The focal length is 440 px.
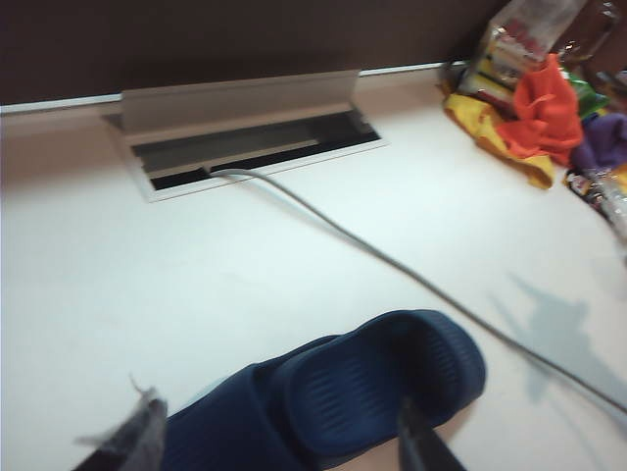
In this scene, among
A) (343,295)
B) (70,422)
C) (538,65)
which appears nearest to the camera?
(70,422)

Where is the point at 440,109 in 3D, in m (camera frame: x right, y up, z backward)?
(0.223, 0.239, -0.839)

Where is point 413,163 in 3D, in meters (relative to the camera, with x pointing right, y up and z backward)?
(0.147, 0.117, -0.711)

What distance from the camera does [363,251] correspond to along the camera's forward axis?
561 millimetres

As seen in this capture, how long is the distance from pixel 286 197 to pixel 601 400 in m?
0.48

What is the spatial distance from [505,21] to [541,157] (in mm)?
252

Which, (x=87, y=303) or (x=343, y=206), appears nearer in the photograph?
(x=87, y=303)

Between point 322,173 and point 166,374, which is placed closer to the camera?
point 166,374

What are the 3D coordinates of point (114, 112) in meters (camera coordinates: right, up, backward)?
(-0.252, 0.151, -0.543)

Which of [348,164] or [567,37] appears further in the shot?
[567,37]

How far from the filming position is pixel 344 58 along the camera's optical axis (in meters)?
0.71

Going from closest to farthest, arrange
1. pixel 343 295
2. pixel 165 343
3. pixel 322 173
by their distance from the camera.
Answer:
pixel 165 343
pixel 343 295
pixel 322 173

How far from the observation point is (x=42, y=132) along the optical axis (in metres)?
0.49

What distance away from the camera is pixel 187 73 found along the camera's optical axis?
1.839 ft

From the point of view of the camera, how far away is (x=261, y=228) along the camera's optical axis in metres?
0.52

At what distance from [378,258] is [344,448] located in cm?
26.4

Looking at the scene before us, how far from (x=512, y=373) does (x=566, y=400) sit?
0.08 metres

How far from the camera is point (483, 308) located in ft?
1.91

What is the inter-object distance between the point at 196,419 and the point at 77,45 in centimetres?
38.4

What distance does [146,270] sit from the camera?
440 mm

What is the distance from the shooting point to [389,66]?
805 mm

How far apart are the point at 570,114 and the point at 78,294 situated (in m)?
0.83

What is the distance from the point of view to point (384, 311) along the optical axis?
20.48 inches
